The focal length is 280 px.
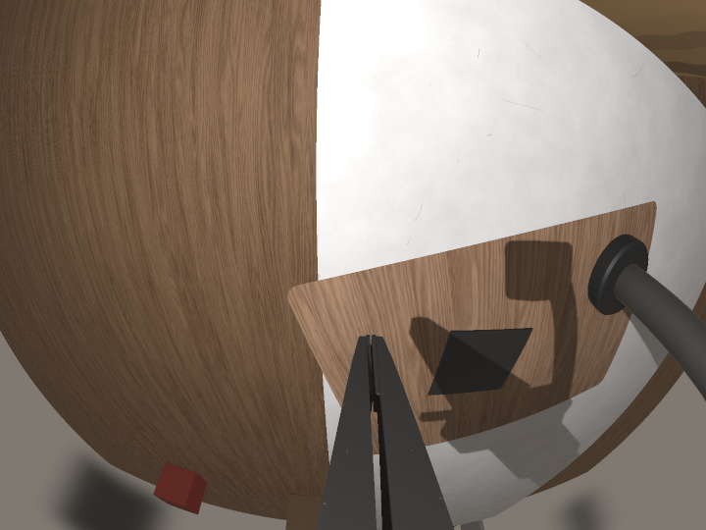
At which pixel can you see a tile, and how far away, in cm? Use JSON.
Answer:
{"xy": [478, 360], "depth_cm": 25.4}

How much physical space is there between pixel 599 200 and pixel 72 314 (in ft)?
7.078

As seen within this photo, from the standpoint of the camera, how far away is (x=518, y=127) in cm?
15.7

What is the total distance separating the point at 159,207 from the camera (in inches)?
31.96

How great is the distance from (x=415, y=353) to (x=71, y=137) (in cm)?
142.4

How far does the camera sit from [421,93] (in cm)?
15.2

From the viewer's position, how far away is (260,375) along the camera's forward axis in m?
1.176

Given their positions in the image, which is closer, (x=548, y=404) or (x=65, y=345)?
(x=548, y=404)

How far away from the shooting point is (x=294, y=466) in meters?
1.688

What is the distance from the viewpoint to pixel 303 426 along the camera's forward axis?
1.380m

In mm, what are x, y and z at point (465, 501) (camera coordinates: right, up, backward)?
(317, -666, -549)

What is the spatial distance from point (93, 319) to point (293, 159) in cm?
145.5

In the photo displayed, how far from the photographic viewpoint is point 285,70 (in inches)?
25.03

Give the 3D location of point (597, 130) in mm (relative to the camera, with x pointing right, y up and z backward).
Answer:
(202, 112, -150)

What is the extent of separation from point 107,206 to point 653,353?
1.684m

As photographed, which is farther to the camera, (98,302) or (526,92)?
(98,302)

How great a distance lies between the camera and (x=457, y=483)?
1.479 ft

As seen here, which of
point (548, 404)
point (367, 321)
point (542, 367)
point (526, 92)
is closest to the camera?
point (526, 92)
